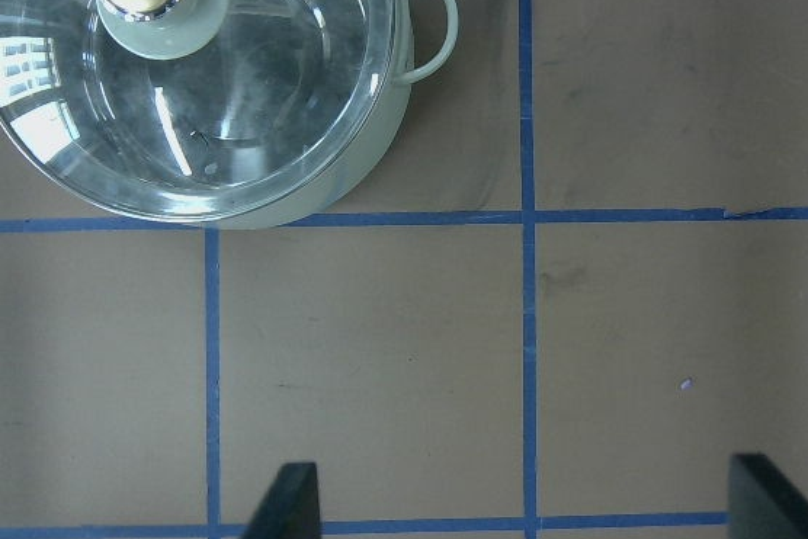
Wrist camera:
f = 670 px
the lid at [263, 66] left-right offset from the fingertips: 14.7cm to the left.
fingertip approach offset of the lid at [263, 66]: 29.3cm.
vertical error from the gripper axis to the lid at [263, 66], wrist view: 13.5cm up.
